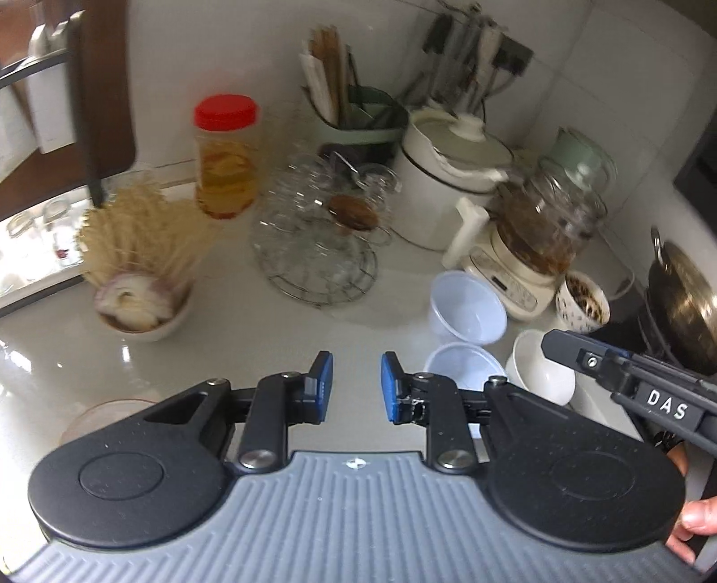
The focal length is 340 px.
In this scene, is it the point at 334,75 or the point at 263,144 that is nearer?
the point at 334,75

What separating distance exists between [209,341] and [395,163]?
0.379 meters

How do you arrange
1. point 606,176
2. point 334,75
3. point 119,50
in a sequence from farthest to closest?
point 606,176, point 334,75, point 119,50

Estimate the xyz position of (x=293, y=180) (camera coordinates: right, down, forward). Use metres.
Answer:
(-0.071, -0.110, 0.354)

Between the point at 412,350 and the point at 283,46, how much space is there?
1.542ft

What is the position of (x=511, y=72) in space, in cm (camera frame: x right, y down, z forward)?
(39.0, -53.0, 66.9)

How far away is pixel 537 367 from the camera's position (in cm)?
44.0

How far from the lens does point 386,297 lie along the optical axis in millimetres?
461

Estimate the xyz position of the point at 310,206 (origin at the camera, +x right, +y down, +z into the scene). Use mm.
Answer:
(-50, -78, 344)

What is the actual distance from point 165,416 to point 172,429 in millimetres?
12

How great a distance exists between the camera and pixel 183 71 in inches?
13.77

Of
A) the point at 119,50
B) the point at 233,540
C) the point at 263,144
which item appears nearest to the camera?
the point at 233,540

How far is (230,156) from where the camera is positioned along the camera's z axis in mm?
418

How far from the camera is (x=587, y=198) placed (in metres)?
0.414

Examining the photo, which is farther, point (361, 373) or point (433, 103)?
point (433, 103)

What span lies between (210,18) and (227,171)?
0.229 meters

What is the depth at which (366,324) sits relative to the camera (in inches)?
16.66

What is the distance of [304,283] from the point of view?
42.4 centimetres

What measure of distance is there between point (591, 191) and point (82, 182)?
2.425ft

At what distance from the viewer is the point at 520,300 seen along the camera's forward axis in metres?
0.482

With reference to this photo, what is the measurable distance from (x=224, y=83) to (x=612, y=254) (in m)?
1.040

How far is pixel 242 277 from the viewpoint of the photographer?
0.418m

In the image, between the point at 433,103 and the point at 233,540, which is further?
the point at 433,103
